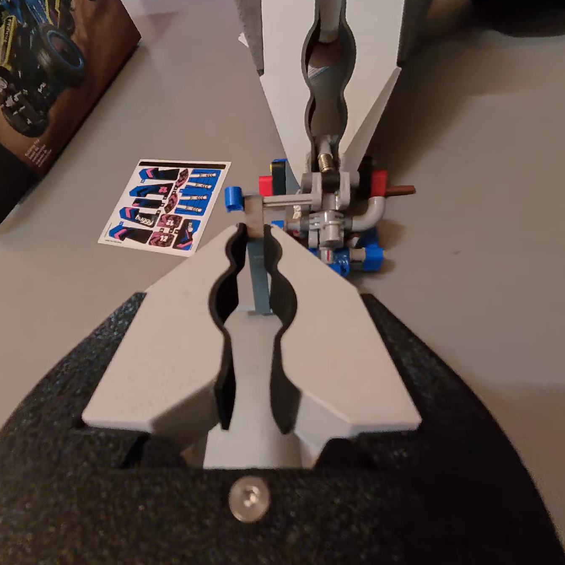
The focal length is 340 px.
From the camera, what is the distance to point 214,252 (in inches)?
4.42

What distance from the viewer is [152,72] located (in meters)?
0.316

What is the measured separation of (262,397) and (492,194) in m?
0.161

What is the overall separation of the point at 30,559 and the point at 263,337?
0.144 meters

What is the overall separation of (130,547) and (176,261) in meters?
0.187

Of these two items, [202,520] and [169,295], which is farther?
[169,295]

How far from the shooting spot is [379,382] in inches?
2.96

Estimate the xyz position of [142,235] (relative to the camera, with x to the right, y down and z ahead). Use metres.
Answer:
(-0.101, -0.034, 0.234)

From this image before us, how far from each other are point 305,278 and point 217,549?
0.228 feet

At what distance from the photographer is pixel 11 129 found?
0.253 meters

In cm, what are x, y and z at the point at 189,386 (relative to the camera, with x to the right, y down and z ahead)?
(-2.0, 2.1, 7.0)

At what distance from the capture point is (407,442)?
6.5 centimetres

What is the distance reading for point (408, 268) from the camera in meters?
0.183

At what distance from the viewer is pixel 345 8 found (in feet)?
0.488

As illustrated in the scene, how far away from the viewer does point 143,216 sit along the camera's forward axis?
24.1 centimetres

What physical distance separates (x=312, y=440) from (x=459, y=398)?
0.102 feet

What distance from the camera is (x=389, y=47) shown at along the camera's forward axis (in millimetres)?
150

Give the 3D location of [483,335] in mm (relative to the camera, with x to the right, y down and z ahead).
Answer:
(89, 23, 163)

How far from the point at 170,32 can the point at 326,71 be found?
0.663ft
